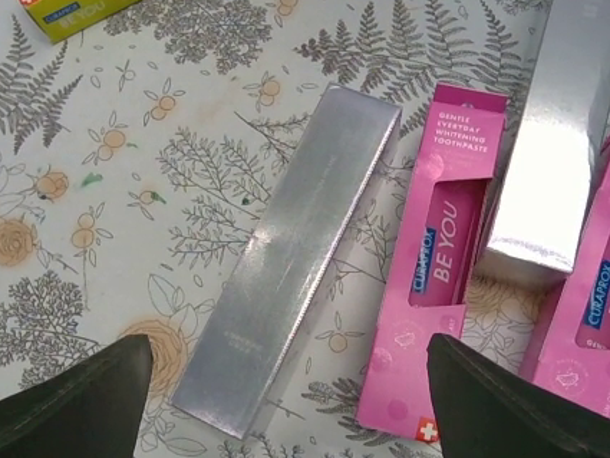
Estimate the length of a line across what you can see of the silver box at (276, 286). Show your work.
Actual size ≈ 16.4 cm
Opposite edges: (213, 425), (364, 95)
Apparent size = √((364 - 213)² + (425 - 95)²) = 363 px
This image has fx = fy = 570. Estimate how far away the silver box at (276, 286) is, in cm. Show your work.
Distance = focal length × actual size / apparent size = 570 × 16.4 / 363 = 25.8 cm
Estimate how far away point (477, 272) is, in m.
0.28
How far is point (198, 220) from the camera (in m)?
0.31
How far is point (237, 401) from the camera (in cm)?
23.7
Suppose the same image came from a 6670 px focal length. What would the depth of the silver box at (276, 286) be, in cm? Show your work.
Distance = focal length × actual size / apparent size = 6670 × 16.4 / 363 = 301.3 cm
